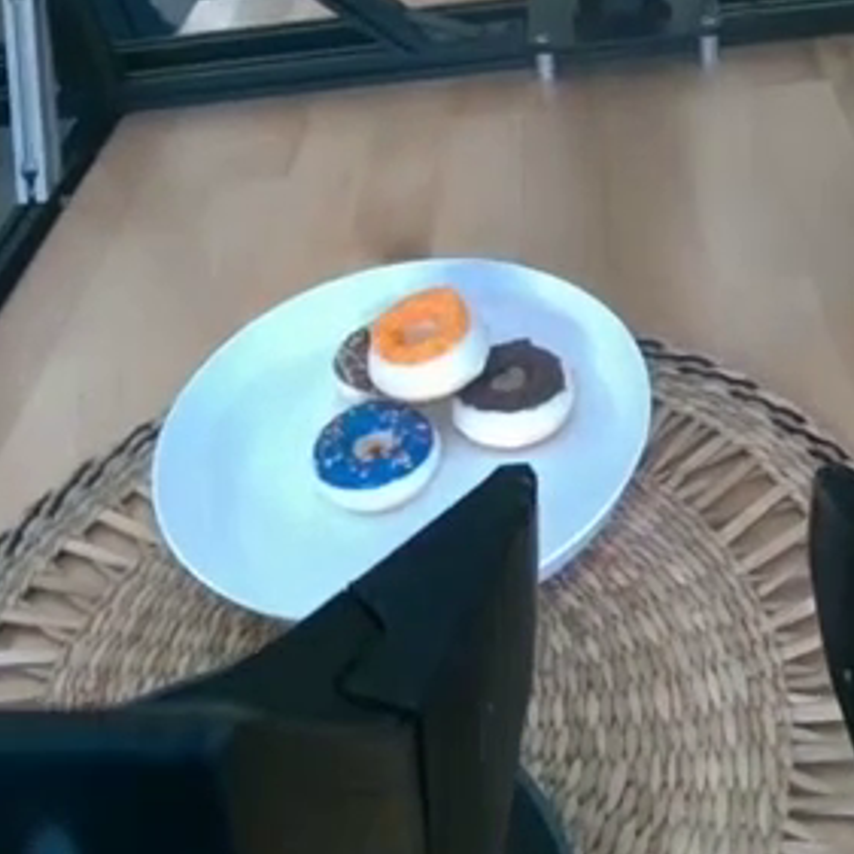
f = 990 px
Query: Give your best guess for how wide the blue sprinkled donut near (375, 448) is. Answer in a sentence.
Result: A grasp on the blue sprinkled donut near (375, 448) requires a jaw opening of about 1.9 inches.
